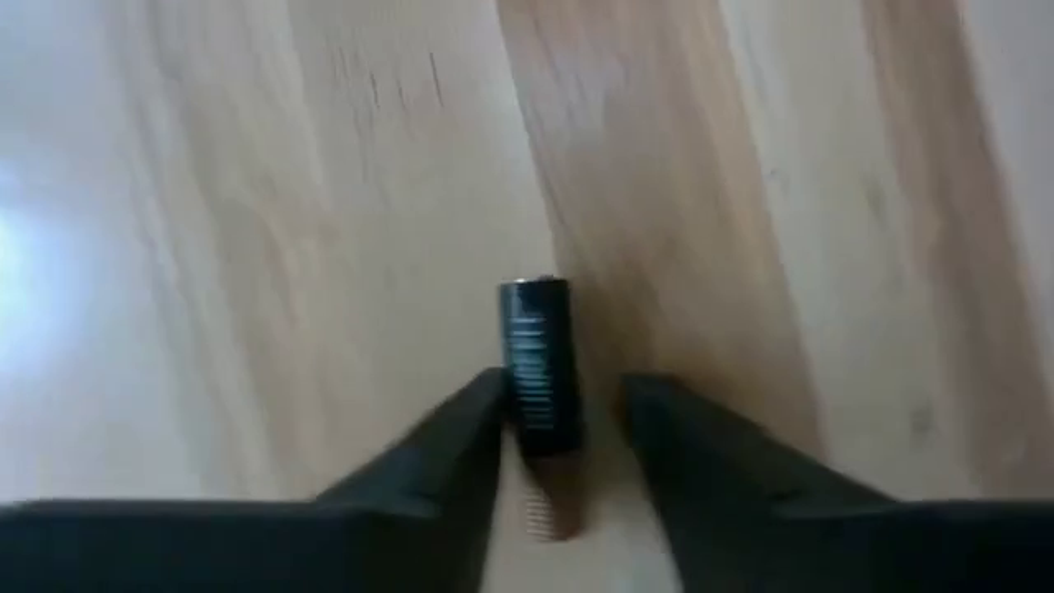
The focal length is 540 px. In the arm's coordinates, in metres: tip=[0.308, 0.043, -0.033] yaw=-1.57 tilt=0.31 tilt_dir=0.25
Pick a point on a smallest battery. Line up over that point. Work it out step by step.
Smallest battery: at (536, 298)
Where the gripper would land: (580, 394)
Gap right in the image ≈ -0.007 m
Gap up in the image ≈ 0.021 m
Image right, in the arm's axes = (cos(yaw), sin(yaw)) = (cos(-1.57), sin(-1.57)) = (0.001, -1.000)
Image up, in the arm's axes = (-sin(yaw), cos(yaw)) = (1.000, 0.001)
Move = gap right · image right + gap up · image up = -0.007 · (0.001, -1.000) + 0.021 · (1.000, 0.001) = (0.021, 0.007) m
Target = tip + move = (0.308, 0.043) + (0.021, 0.007) = (0.329, 0.050) m
Length of the move = √(0.021² + 0.007²) = 0.022 m
Already lined up (within 0.02 m)? 0.022 ≥ 0.02, so no
